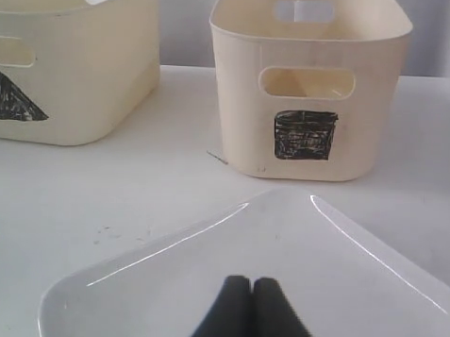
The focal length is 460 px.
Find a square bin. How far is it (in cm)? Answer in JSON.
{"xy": [243, 118], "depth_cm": 41.6}
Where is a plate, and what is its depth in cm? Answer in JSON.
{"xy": [140, 298], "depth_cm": 33.9}
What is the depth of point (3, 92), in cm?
48.2
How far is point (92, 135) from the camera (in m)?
0.522
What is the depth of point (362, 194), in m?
0.446
